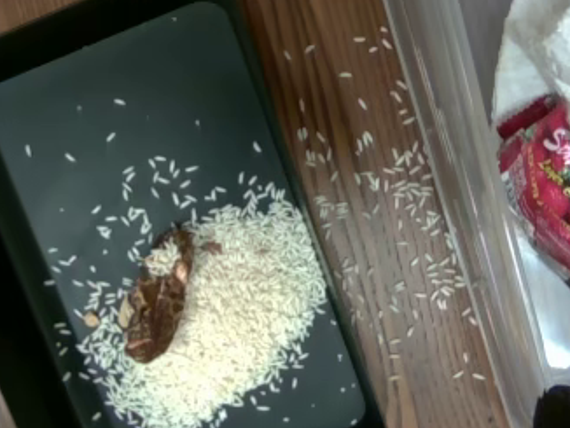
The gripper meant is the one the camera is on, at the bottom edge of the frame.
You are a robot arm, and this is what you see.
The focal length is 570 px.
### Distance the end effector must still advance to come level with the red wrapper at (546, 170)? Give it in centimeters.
About 18.1 centimeters.

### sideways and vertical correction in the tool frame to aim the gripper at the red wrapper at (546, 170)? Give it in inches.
Move the gripper 5.3 inches to the right and 1.2 inches down.

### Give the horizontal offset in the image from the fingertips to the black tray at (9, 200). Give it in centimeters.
Around 14.6 centimeters to the left.

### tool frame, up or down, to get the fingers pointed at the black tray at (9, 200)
For pointing at the black tray at (9, 200), the required vertical shift in the gripper's own frame is down.

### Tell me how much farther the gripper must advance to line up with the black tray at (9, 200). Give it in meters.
Estimated 0.219 meters.

